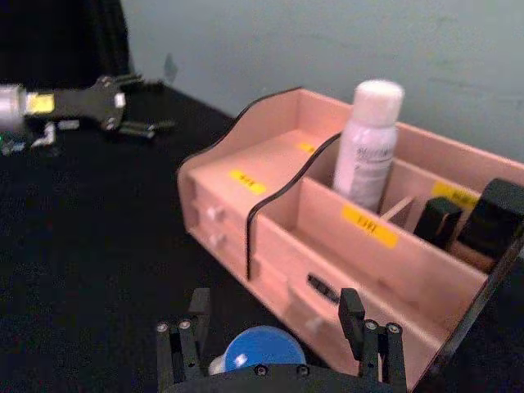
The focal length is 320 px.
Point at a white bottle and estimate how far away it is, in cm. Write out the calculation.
Position in the image: (370, 146)
Edge pixels: (340, 137), (394, 149)
Apparent size = sqrt((394 - 340)**2 + (149 - 137)**2) = 55 px
Real size ~ 4.3 cm
Distance = focal length * real size / apparent size = 320 * 4.3 / 55 = 25.0 cm
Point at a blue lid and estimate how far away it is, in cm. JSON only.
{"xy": [264, 351], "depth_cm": 21.6}
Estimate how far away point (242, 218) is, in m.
0.289
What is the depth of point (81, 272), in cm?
33.7
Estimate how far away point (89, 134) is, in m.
0.594
